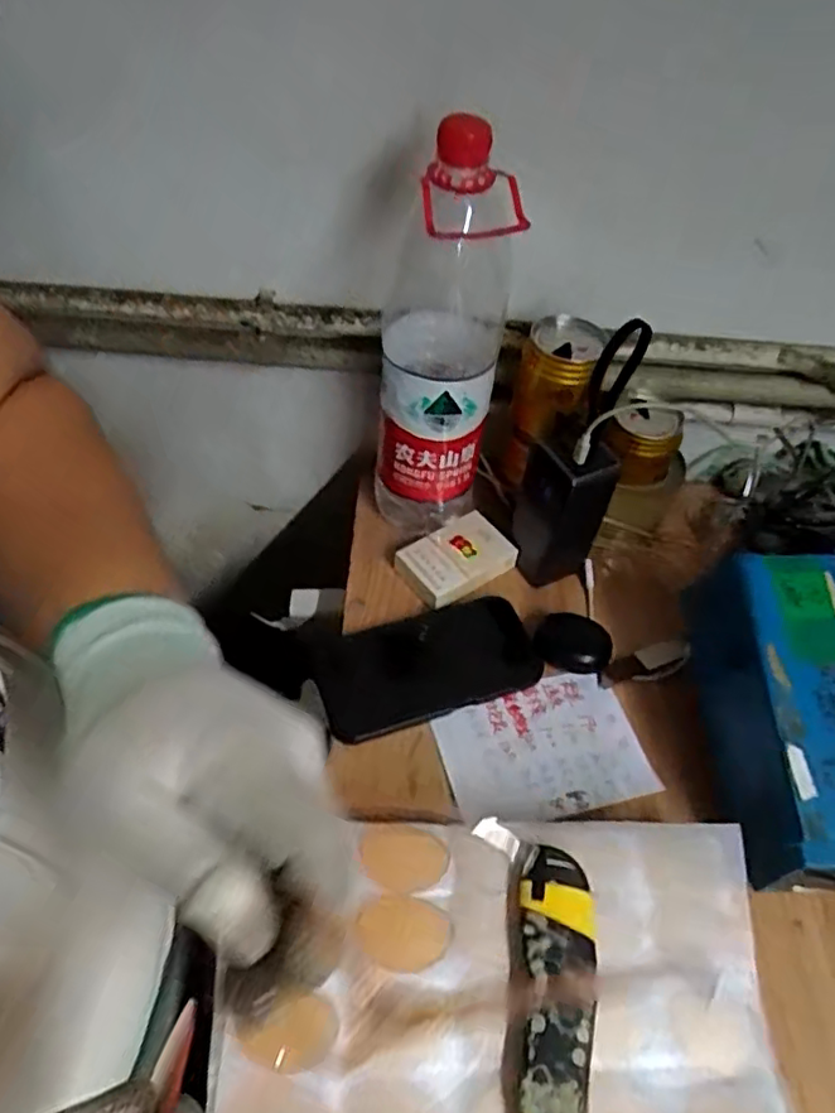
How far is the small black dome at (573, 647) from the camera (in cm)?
57.5
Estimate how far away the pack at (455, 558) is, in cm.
60.9
